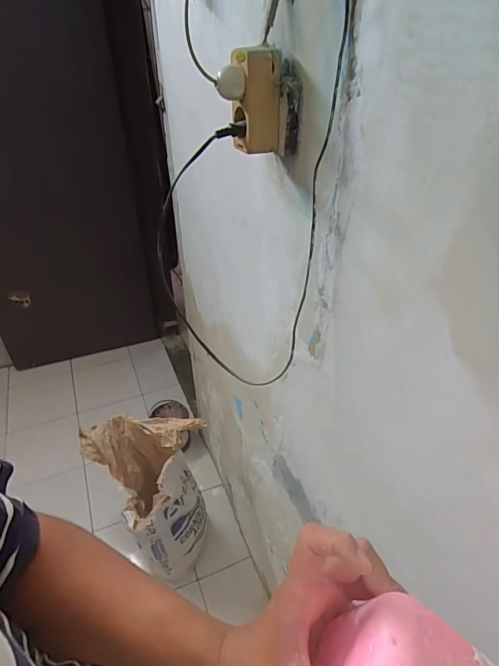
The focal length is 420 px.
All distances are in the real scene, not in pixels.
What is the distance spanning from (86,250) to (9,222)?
292 mm

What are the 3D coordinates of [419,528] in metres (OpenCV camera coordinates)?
(0.193, 0.222, 0.479)

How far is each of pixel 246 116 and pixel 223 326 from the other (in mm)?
637

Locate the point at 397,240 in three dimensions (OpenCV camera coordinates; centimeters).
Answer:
(14.2, -8.8, 40.5)

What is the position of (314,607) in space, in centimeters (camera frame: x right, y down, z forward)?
(4.2, 17.7, 27.2)

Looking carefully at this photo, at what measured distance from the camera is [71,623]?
0.326 m

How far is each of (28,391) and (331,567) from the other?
6.726 feet

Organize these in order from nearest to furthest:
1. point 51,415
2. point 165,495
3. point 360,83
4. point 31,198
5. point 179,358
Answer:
point 360,83 → point 165,495 → point 31,198 → point 51,415 → point 179,358

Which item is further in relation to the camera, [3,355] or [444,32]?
[3,355]

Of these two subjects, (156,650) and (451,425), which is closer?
(156,650)

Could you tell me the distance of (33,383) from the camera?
2.044 meters

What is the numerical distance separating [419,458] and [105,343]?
2017 millimetres

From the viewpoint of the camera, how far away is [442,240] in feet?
1.155

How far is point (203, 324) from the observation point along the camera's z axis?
1.187 metres

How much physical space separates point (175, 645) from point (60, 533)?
13.7cm

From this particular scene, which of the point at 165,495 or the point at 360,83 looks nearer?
the point at 360,83

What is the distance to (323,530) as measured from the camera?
0.274m

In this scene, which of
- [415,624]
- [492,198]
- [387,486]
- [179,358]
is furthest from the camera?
[179,358]

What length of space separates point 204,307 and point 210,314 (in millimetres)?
35

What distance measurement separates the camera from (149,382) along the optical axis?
205.2cm

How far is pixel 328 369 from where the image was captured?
23.10 inches

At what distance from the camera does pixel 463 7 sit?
29.0 cm

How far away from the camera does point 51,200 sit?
4.894ft
